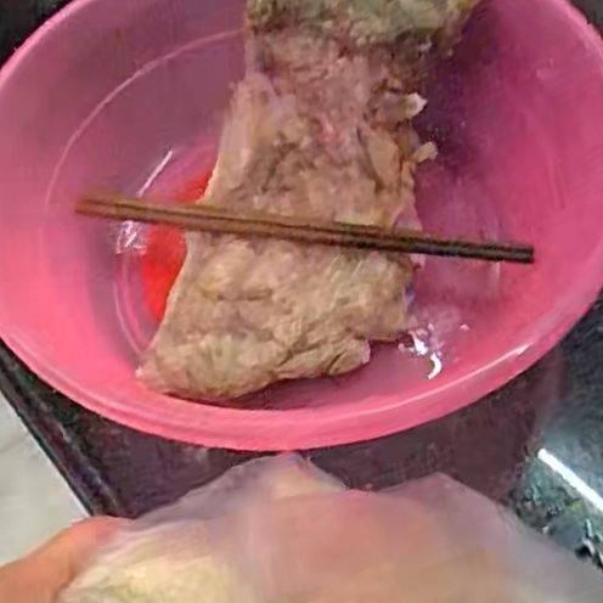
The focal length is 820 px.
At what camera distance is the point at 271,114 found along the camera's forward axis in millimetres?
466

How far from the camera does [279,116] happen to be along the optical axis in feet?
1.52

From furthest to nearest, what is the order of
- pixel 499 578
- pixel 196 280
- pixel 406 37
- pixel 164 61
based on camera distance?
1. pixel 164 61
2. pixel 196 280
3. pixel 406 37
4. pixel 499 578

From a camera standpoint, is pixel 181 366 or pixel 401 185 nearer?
pixel 181 366

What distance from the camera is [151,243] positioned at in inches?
18.82

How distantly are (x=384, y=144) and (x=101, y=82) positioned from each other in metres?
0.17

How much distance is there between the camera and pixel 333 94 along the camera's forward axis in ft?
1.43

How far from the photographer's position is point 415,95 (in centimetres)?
41.8

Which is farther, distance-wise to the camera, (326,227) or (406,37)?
(326,227)

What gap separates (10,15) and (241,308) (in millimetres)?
331

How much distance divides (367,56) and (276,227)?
10.4cm

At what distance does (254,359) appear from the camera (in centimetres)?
40.7

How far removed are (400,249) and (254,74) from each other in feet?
0.44

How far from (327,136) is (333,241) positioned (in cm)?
6.1

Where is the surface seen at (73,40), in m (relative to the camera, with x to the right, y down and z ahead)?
(-0.129, -0.147, 0.455)

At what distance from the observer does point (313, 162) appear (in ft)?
1.48

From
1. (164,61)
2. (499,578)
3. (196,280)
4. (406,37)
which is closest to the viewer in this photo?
(499,578)

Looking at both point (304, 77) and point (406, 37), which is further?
point (304, 77)

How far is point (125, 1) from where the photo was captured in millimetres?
451

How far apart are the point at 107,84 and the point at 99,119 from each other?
2.1cm

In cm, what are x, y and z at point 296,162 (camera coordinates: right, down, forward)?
(-0.3, -7.8, 45.6)

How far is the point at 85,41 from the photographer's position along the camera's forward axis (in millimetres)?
459

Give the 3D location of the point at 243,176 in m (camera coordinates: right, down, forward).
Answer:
(-0.033, -0.071, 0.465)
